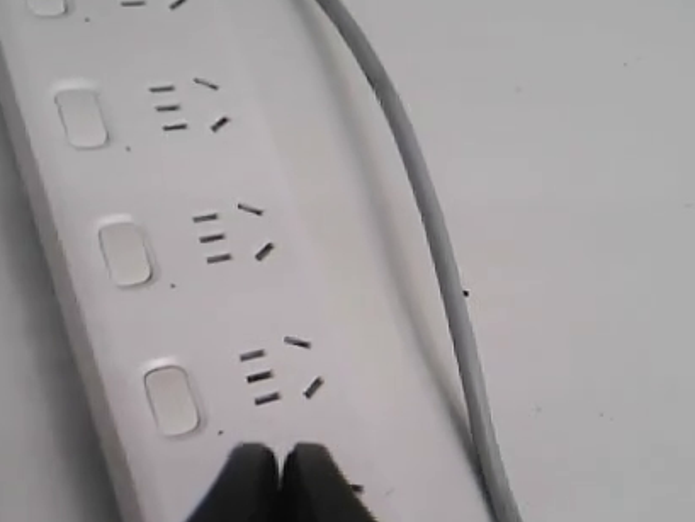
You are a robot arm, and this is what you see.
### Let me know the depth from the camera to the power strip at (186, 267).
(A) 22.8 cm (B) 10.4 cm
A

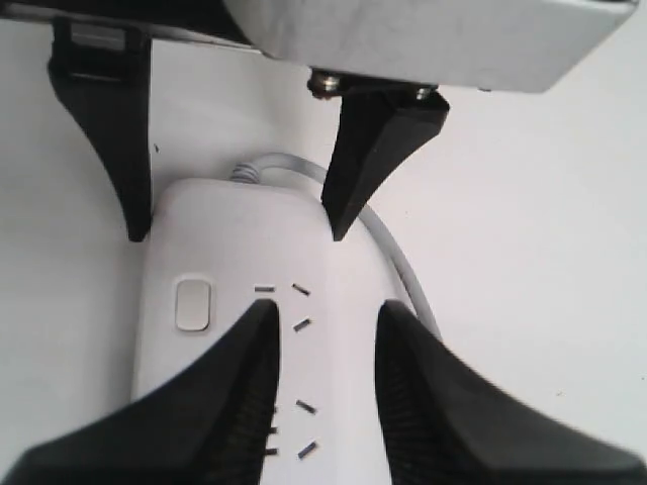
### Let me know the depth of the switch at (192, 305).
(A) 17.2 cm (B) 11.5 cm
A

